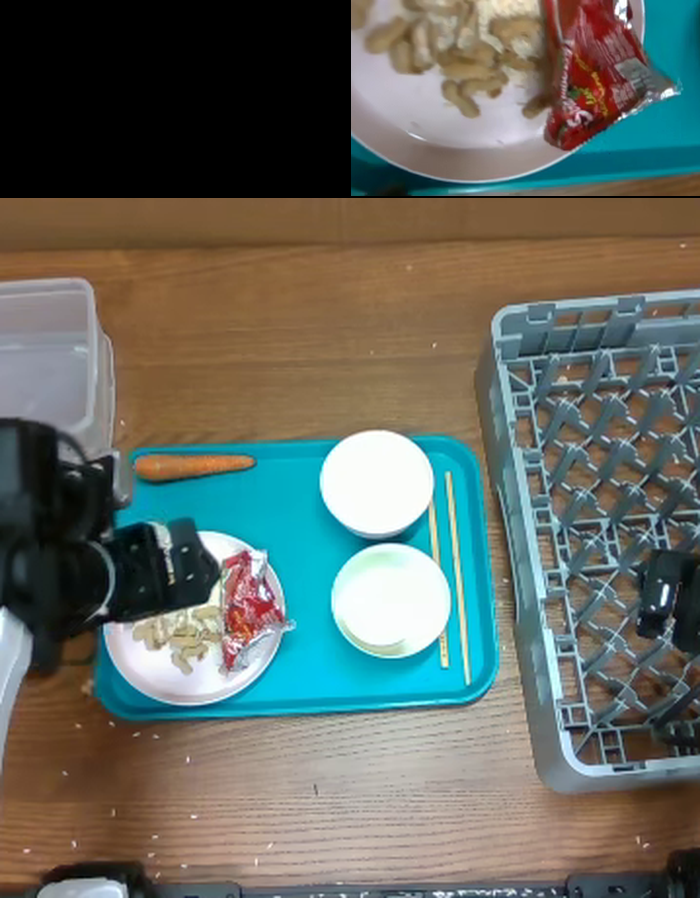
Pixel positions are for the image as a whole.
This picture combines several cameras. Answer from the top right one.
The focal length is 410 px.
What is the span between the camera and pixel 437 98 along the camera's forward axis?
26.0cm

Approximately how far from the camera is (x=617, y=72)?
0.231 metres

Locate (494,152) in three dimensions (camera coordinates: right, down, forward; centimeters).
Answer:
(-1.8, 3.4, 27.3)

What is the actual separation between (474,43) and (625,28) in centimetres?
8.9

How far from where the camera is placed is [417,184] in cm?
27.2

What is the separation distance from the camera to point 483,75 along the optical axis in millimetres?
249

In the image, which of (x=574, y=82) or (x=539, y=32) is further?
(x=539, y=32)

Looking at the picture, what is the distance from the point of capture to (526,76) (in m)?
0.264

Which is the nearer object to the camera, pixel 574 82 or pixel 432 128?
pixel 574 82

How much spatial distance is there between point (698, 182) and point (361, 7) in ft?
0.890

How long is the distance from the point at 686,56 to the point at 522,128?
0.129 metres

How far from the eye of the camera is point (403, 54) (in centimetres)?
24.2

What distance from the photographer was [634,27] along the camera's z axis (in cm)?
25.2

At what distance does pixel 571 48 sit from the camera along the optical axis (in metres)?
0.222

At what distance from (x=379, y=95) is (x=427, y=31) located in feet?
0.155

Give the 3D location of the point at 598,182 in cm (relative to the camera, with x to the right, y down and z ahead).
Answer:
(5.4, 6.2, 30.7)

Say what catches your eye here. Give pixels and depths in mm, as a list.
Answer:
- red wrapper (591,34): 233 mm
- white plate (364,99): 250 mm

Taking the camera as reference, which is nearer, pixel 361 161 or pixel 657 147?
pixel 361 161
